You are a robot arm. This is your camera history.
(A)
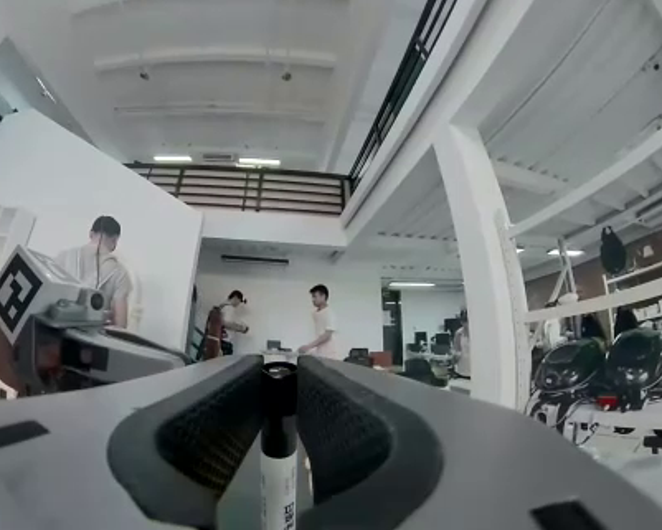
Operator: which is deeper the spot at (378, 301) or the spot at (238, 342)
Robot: the spot at (378, 301)
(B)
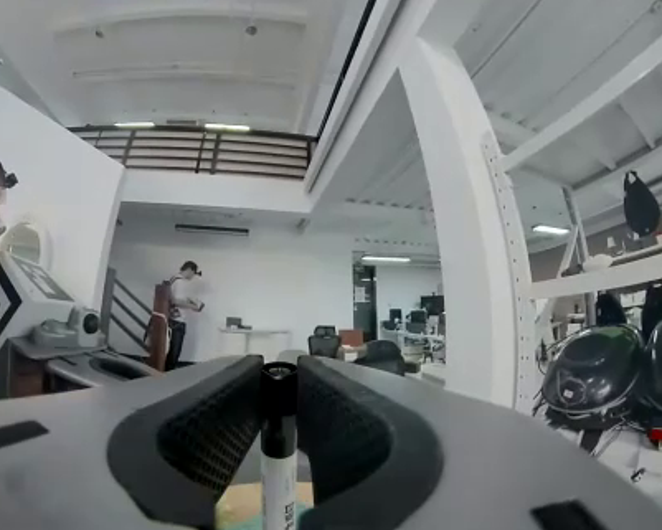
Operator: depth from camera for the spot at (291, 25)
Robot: approximately 3.12 meters
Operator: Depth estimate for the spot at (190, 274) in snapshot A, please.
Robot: approximately 1.83 meters
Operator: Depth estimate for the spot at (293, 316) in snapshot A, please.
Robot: approximately 4.52 meters
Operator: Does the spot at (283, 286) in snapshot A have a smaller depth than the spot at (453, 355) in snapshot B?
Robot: no
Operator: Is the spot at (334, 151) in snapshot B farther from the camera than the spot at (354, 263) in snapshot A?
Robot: no
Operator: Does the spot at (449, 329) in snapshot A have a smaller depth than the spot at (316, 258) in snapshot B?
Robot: no
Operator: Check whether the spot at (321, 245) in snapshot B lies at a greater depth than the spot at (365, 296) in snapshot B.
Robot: no
